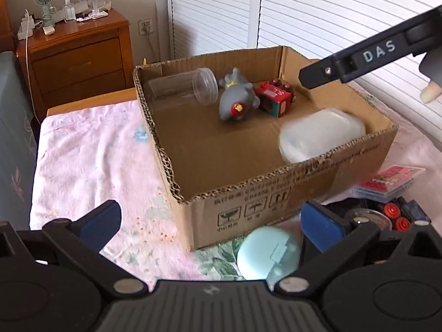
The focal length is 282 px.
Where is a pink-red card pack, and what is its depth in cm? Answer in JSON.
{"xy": [388, 181], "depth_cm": 26.7}
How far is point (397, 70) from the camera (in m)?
0.497
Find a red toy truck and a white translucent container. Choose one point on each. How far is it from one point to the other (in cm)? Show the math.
Red toy truck: at (275, 98), depth ≈ 36.5 cm
White translucent container: at (320, 134), depth ≈ 28.4 cm
Gap in the image plane ≈ 5.7 cm
Depth gap = 36.5 − 28.4 = 8.1 cm
Distance = √(gap in the image plane² + depth gap²) = √(5.7² + 8.1²) = 9.9 cm
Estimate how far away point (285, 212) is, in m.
0.255
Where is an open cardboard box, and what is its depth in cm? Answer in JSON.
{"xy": [275, 196], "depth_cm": 22.9}
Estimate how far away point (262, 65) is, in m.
0.448
